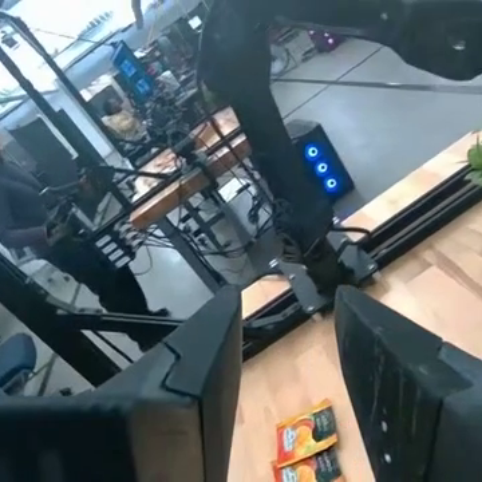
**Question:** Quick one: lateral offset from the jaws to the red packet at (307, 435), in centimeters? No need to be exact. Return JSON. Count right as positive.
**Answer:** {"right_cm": 5}

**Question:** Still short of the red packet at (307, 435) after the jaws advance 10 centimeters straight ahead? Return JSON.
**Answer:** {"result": true}

